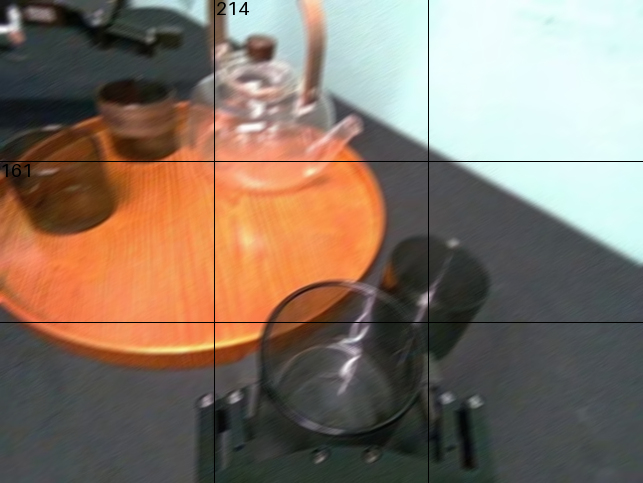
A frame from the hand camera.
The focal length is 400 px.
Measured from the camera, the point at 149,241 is 31.5 cm away.
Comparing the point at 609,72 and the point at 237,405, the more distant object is the point at 609,72.
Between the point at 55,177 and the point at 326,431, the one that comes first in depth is the point at 326,431.
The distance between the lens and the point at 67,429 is 21.0 cm.
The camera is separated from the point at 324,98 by 36.0 cm.
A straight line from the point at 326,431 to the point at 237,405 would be 3.6 cm long.
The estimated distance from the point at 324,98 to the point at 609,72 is 25.1 cm.
